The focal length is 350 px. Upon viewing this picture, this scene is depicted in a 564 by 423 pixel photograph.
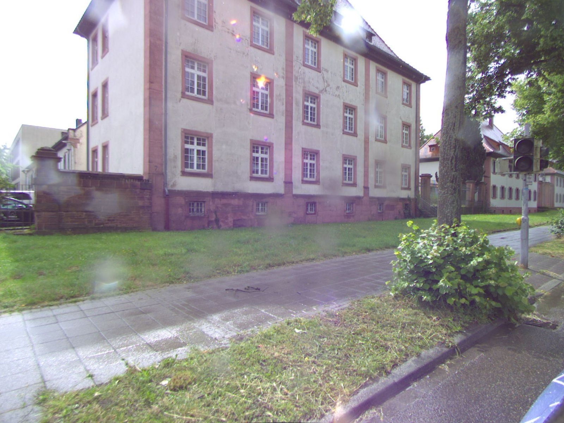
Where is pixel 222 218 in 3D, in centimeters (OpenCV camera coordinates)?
(-284, 33, 1679)

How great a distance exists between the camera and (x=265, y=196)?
1850cm

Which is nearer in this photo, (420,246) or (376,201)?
(420,246)

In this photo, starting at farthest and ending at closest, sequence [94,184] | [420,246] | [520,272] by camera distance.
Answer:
1. [94,184]
2. [520,272]
3. [420,246]

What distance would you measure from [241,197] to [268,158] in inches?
110

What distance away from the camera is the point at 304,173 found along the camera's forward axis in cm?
2355

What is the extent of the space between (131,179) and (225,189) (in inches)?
176

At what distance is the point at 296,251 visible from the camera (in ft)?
28.6

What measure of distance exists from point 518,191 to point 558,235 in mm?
41350

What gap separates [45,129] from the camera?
6032 cm

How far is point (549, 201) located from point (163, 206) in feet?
232

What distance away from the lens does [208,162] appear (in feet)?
53.6

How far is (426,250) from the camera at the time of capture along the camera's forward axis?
490 centimetres

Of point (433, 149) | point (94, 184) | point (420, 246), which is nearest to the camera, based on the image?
point (420, 246)

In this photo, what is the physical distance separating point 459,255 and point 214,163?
43.4 feet

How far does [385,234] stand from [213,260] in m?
7.94

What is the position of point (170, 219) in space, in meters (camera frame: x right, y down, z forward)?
(-4.77, 0.31, 15.01)

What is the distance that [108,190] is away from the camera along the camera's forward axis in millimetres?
13234

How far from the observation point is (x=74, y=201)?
41.2 feet

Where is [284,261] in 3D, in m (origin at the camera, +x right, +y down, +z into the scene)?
(0.06, 1.06, 7.74)

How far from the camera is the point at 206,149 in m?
16.4

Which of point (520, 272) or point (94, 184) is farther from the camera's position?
point (94, 184)

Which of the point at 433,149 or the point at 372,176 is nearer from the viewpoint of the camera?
the point at 372,176
